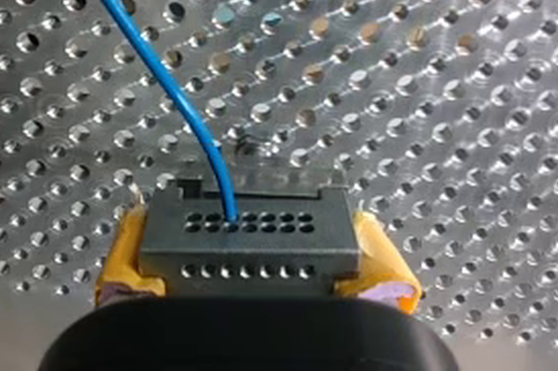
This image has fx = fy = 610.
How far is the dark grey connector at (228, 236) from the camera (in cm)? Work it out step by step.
Physical size ≈ 4.1 cm
Edge pixels: (139, 236), (355, 236)
Apparent size = 355 − 139 = 216 px
Distance from the camera = focal length × physical size ÷ apparent size = 610 × 4.1 ÷ 216 = 11.6 cm
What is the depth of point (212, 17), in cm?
25.2
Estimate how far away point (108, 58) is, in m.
0.26
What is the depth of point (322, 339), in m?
0.08
